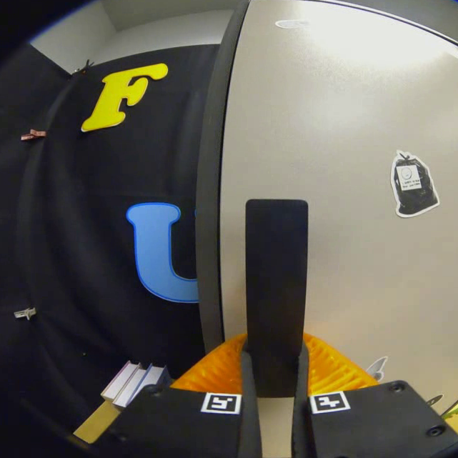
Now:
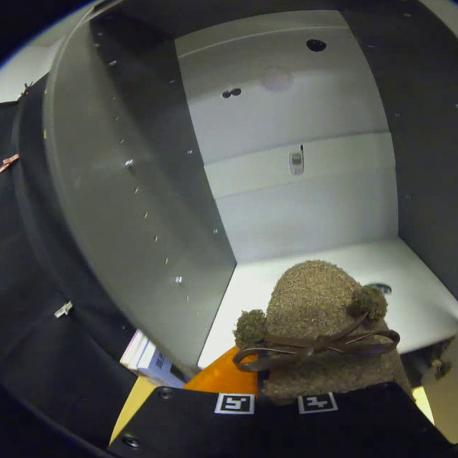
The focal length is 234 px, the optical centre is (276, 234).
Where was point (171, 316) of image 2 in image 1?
hidden
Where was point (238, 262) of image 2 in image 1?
hidden
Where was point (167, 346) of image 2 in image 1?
hidden
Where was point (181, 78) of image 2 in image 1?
hidden
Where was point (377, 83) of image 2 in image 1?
hidden
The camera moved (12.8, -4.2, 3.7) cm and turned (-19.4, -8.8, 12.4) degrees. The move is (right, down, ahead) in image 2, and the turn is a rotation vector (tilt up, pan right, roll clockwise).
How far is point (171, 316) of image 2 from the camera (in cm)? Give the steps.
Same point in image 1: hidden, so can't triangulate
Depth ≈ 23.1 cm
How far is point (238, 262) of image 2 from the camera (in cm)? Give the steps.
Same point in image 1: hidden, so can't triangulate
Depth ≈ 47.3 cm
